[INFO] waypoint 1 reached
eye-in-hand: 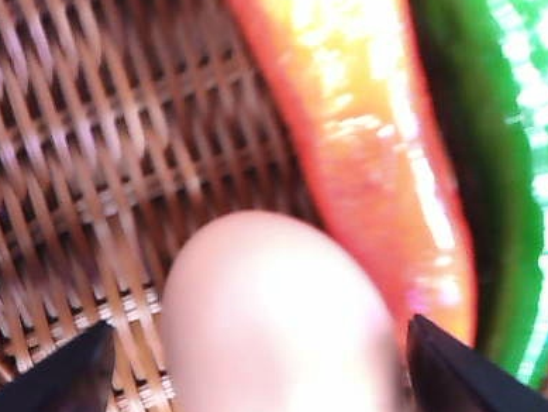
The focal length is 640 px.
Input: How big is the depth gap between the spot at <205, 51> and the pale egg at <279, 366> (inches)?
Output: ~1.2 inches.
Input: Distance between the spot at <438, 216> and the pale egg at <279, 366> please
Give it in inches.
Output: ~1.8 inches.
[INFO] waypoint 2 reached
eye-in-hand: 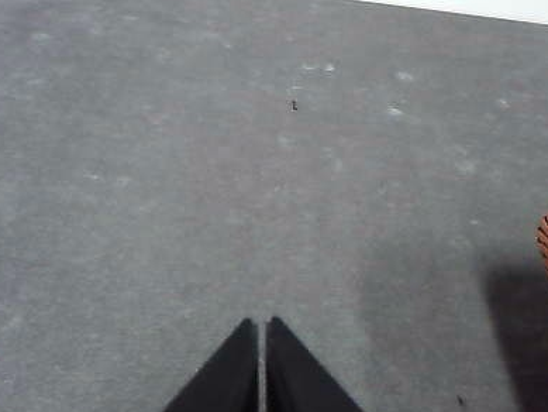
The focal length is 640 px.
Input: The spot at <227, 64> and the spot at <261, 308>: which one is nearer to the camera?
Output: The spot at <261, 308>.
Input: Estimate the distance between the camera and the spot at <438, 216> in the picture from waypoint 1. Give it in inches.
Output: ~5.1 inches.
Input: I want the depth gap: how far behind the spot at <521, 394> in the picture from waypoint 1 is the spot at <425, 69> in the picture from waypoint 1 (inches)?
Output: ~1.7 inches.
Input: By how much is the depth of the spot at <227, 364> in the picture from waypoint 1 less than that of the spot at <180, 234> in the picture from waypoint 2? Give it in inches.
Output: 9.0 inches.
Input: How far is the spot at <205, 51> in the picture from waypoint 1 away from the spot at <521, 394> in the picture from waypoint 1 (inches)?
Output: ~3.6 inches.
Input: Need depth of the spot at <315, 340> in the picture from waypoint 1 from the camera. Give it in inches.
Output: ~4.4 inches.
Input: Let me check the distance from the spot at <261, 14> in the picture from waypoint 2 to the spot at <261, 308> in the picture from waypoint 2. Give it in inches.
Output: ~16.5 inches.
